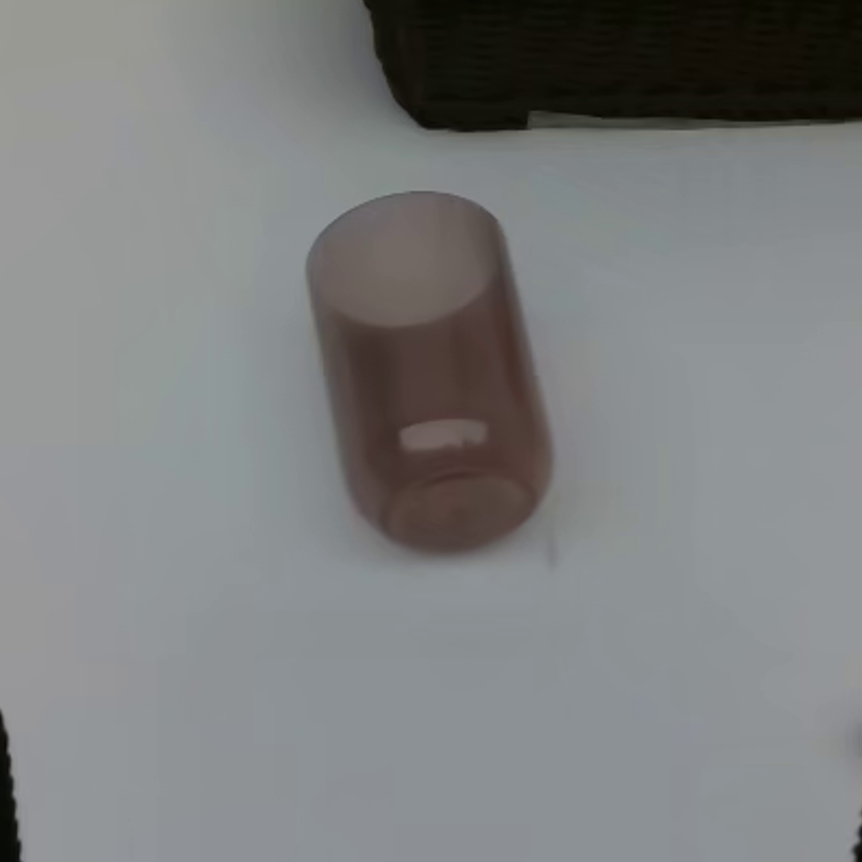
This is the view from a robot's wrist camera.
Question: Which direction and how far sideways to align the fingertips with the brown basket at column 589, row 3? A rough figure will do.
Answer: 7 cm to the right

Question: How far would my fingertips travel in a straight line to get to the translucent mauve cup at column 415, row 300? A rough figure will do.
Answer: ~29 cm

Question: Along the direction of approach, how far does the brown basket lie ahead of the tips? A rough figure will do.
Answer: ~40 cm

